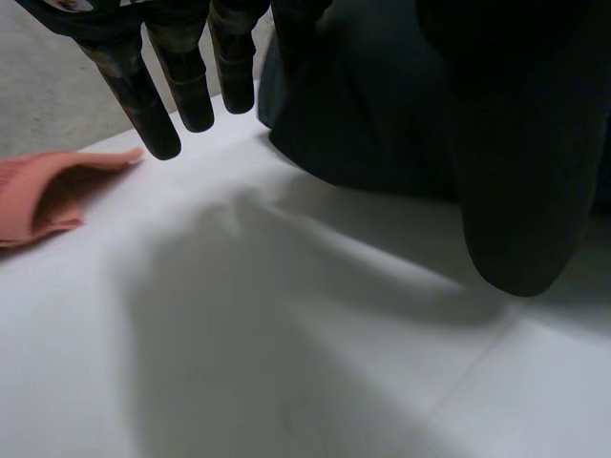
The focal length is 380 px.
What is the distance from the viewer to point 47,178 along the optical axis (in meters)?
0.206

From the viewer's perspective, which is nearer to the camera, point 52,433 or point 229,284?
point 52,433

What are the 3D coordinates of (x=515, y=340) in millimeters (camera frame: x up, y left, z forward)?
(-26, -51, 91)

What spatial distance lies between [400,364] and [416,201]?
82 mm

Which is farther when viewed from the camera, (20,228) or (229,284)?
(20,228)

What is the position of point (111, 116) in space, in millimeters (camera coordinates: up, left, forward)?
(157, 265, 505)

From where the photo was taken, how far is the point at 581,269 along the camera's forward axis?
0.110m

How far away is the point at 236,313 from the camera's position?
0.402 ft

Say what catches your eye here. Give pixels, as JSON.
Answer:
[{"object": "orange cloth", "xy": [47, 190]}, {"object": "garment", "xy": [371, 114]}]

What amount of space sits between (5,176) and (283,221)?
0.160 metres

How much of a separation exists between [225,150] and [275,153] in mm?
55

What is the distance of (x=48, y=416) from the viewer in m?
0.105

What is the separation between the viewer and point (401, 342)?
3.84 inches

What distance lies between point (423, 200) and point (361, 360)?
84 mm

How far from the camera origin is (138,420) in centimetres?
9.6

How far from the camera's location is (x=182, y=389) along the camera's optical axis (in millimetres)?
101

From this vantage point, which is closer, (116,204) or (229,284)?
(229,284)

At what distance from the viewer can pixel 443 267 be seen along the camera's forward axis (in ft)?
0.392
